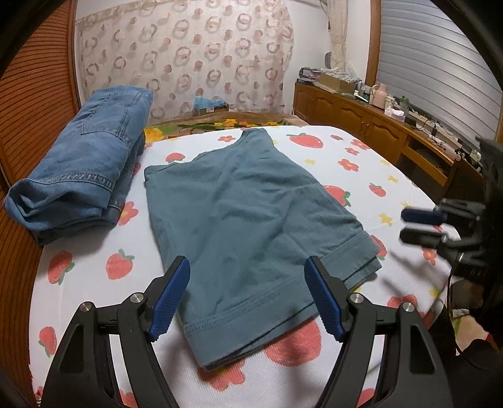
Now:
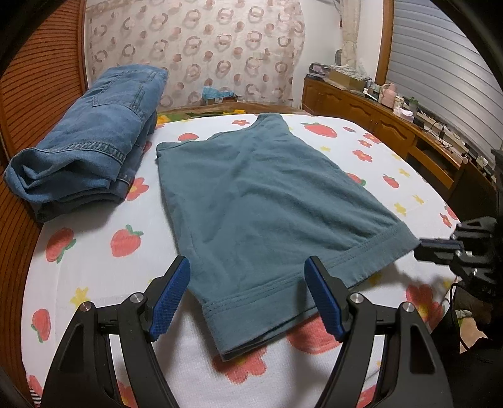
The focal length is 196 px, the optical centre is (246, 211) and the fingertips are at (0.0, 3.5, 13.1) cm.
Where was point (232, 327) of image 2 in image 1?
[210, 345]
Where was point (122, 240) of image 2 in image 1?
[116, 264]
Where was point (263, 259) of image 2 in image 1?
[240, 281]
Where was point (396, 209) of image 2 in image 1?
[381, 219]
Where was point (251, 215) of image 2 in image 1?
[230, 239]
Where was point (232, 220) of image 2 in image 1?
[212, 244]
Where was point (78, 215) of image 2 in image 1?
[75, 239]
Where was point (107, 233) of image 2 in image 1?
[103, 257]
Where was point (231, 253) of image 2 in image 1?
[212, 276]
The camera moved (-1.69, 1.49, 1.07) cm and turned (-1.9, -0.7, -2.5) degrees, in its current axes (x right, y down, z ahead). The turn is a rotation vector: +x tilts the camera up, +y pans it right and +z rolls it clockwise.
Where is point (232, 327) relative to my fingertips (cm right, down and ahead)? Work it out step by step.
In image 1: (210, 345)
Lens distortion: too large to triangulate
Estimated depth ≈ 9.8 cm
Right of the camera ≈ -0.8 cm
Down from the camera ≈ 6.6 cm
From the fingertips = (right, down, depth) - fingertips = (-0.8, 6.6, 9.8) - (0.0, 3.5, 13.1) = (-0.8, 3.1, -3.3) cm
If I closed now, would that point be between the fingertips? no
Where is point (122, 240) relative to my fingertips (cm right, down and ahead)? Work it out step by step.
In image 1: (116, 264)
Lens distortion: too large to triangulate
Estimated depth ≈ 15.0 cm
Right of the camera ≈ -11.1 cm
Down from the camera ≈ 2.6 cm
From the fingertips = (right, down, depth) - fingertips = (-11.1, 2.6, 15.0) - (0.0, 3.5, 13.1) = (-11.1, -0.9, 1.9) cm
If I closed now, would that point be between the fingertips? no
